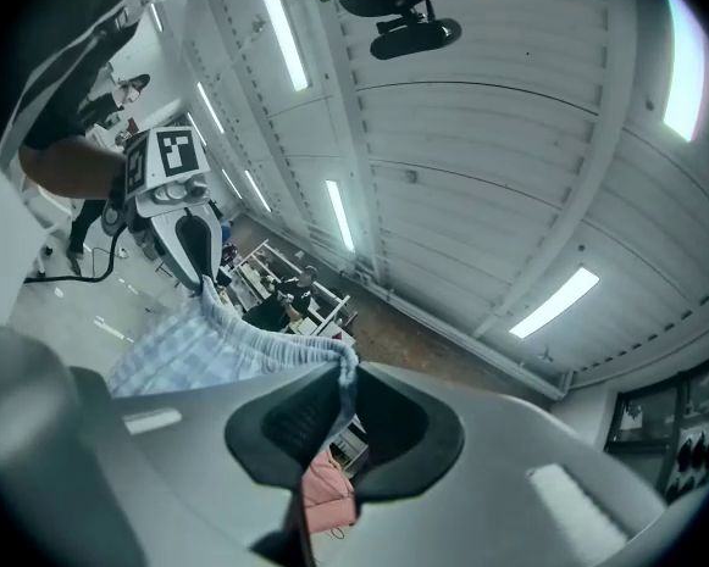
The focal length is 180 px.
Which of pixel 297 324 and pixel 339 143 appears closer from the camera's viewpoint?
pixel 339 143

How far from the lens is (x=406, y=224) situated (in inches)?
84.28

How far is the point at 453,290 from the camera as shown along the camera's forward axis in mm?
2443

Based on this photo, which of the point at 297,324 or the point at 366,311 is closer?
the point at 297,324

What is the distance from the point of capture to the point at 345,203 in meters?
2.10

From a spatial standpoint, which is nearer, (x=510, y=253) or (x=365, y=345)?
(x=510, y=253)

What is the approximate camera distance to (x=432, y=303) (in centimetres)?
305.5

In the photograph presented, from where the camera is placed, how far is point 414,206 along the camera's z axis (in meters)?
1.86

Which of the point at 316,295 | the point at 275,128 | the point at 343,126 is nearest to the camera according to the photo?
the point at 343,126

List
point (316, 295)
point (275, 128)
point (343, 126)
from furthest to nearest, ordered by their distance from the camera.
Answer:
1. point (316, 295)
2. point (275, 128)
3. point (343, 126)

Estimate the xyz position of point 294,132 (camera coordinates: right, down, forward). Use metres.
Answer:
(-0.854, -2.136, 2.062)

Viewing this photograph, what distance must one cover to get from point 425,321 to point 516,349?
1.54m

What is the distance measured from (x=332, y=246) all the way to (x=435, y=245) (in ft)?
6.84

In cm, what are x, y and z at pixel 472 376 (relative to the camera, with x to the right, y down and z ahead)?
(182.0, 145.8, 242.1)

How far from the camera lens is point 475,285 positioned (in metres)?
2.07

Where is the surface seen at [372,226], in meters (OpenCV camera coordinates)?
(0.249, -0.775, 2.401)

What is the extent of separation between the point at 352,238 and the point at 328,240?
1.24 meters

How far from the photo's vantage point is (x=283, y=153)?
2616 mm

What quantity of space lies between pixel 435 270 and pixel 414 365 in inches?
60.16

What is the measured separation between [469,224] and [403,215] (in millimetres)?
778

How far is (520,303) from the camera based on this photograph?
1688mm

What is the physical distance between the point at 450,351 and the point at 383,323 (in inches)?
48.08

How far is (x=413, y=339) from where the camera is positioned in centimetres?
296.1
